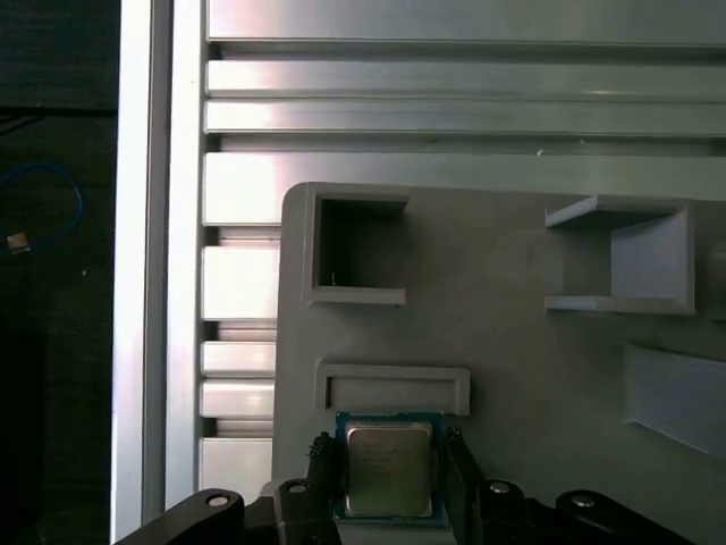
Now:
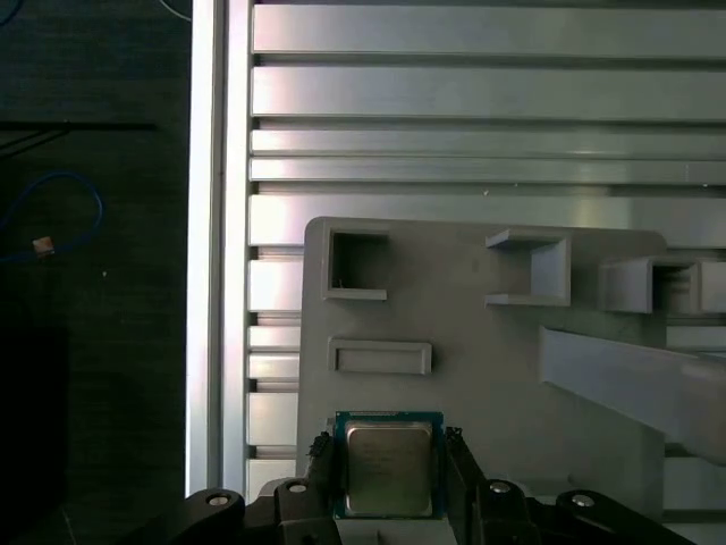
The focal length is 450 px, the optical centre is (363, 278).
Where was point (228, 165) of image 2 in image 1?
[174, 109]
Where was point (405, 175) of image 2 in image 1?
[428, 125]
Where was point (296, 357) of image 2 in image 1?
[271, 386]
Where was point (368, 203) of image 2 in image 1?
[374, 165]
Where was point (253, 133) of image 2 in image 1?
[210, 65]
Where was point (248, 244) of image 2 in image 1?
[203, 223]
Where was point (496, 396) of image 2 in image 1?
[561, 444]
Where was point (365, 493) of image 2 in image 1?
moved
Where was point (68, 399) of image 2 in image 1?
[44, 408]
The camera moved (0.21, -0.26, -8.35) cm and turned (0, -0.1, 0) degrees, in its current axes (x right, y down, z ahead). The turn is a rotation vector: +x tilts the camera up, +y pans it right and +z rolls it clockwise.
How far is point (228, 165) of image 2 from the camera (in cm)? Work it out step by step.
Match in image 1: (174, 109)
Lens distortion: small
Corrected for the turn = (174, 109) rotated by (0, 0.1, 0) degrees = (175, 109)
Parallax in y = 109 - 165 = -56 px
Pixels from centre = 109 - 278 = -169 px
Depth = (focal length · move down - pixels from centre · move ahead) / parallax = (450 · (-0.26) - (-169) · (-8.35)) / (-56) = (-117 - 1411.15) / (-56) = -1528.15 / (-56) = 27.3 cm
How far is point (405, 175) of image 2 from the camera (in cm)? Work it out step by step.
Match in image 1: (428, 125)
Lens distortion: small
Corrected for the turn = (428, 125) rotated by (0, 0.1, 0) degrees = (429, 125)
Parallax in y = 125 - 175 = -50 px
Pixels from centre = 125 - 278 = -153 px
Depth = (focal length · move down - pixels from centre · move ahead) / parallax = (450 · (-0.26) - (-153) · (-8.35)) / (-50) = (-117 - 1277.55) / (-50) = -1394.55 / (-50) = 27.9 cm
